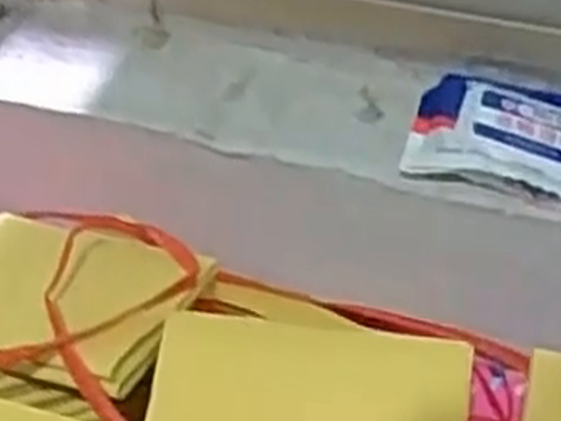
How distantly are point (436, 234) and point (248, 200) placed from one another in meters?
0.14

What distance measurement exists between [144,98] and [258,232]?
4.97 inches

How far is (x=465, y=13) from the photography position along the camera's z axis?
0.79m

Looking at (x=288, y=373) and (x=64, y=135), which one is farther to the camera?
(x=64, y=135)

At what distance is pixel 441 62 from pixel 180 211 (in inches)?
8.60

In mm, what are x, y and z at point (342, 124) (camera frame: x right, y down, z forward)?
(42, -59, 811)

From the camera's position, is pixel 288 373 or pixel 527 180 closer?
pixel 288 373

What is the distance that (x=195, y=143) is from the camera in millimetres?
819

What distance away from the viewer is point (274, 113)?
2.676ft

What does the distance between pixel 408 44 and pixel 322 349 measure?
289 mm

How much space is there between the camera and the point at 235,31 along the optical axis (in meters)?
0.89

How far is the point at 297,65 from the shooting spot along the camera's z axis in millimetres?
868

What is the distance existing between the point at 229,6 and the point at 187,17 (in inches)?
1.59

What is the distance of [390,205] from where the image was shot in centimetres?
77.2

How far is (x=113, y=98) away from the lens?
84.7 cm

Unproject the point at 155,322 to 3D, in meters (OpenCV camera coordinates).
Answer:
(-0.070, 0.062, 0.647)

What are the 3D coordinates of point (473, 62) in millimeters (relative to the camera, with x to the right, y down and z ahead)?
(131, -100, 801)

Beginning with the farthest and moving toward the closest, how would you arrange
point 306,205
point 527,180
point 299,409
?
1. point 306,205
2. point 527,180
3. point 299,409

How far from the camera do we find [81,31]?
3.095 feet

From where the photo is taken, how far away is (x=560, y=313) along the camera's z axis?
30.39 inches

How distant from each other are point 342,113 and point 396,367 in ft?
0.86

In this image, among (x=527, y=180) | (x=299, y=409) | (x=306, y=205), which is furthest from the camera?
(x=306, y=205)
